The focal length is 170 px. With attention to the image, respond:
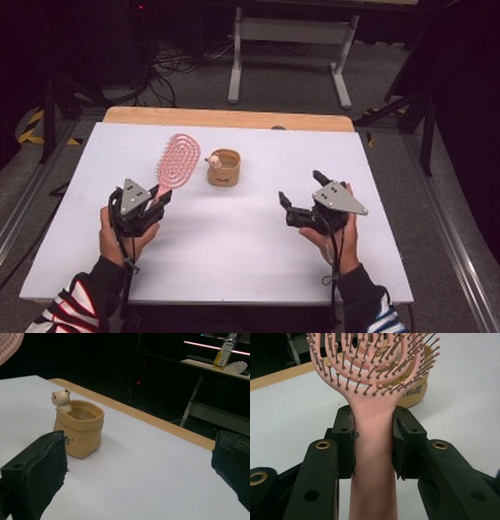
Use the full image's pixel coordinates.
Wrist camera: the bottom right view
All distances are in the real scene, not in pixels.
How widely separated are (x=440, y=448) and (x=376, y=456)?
0.113 ft

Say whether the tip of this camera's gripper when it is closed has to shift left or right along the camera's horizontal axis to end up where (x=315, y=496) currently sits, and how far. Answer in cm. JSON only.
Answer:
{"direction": "left", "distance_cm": 1.9}

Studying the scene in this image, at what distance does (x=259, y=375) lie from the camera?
142.5 centimetres

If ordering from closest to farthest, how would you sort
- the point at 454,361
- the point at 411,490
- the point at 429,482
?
the point at 429,482 < the point at 411,490 < the point at 454,361

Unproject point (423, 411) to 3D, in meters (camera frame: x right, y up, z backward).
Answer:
(0.073, 0.023, -0.264)

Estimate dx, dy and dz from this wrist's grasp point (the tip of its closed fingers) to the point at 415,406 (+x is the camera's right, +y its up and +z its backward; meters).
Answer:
(0.063, 0.033, -0.160)

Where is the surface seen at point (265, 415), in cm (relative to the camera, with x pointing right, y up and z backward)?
(-18.5, 1.9, -26.9)

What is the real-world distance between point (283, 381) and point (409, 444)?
0.357 metres

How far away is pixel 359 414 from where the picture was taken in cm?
9.6

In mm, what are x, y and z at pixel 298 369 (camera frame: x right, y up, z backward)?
(-195, 147, -417)

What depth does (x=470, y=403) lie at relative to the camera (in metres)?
0.275

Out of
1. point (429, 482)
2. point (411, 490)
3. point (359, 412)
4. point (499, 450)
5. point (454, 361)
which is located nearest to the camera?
point (429, 482)

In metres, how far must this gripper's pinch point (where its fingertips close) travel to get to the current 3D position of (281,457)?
0.159

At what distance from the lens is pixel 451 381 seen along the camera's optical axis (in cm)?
32.1

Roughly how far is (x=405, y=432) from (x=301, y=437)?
0.194 metres

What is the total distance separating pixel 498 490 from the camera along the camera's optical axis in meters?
0.065

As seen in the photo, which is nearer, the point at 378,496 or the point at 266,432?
the point at 378,496

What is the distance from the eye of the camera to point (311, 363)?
0.435m

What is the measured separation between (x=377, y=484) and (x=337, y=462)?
37mm

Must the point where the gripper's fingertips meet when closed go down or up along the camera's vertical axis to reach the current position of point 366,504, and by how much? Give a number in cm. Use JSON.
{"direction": "down", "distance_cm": 4.0}

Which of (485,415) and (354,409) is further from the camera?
(485,415)

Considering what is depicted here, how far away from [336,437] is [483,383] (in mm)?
323

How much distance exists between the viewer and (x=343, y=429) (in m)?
0.080

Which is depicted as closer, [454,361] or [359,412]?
[359,412]

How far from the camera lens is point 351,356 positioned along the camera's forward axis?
8.8 cm

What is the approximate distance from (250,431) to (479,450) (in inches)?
12.52

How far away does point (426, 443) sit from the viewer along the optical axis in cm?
7.8
